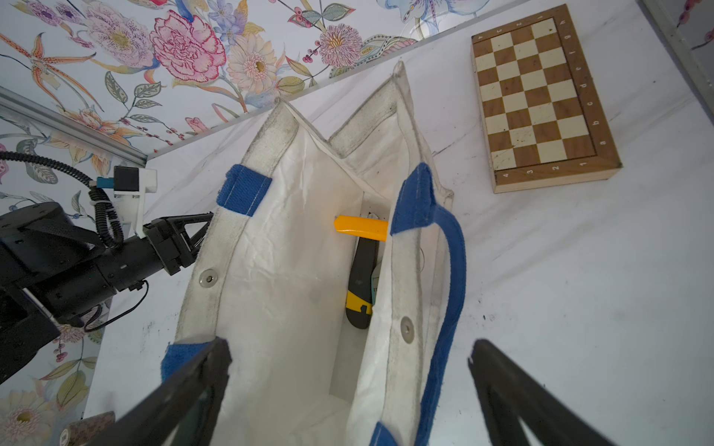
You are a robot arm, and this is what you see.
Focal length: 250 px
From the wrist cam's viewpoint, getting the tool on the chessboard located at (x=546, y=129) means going up.
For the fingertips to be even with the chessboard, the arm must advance ten inches.
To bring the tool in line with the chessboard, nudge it right.
